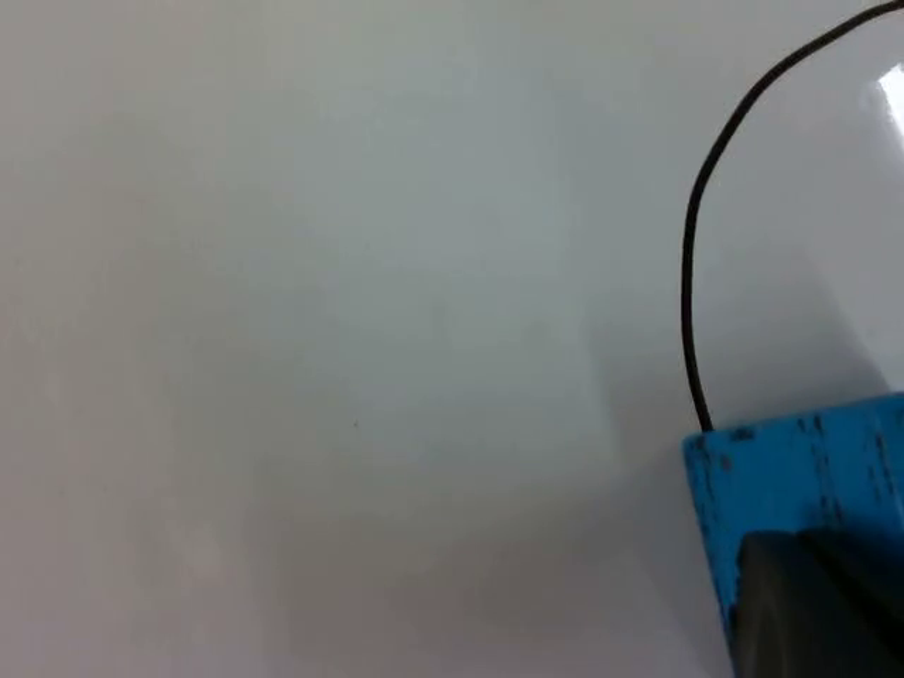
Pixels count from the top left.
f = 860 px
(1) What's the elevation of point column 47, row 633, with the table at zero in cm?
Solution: It's 0.0cm up.
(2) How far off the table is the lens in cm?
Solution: The camera is at 14.9cm.
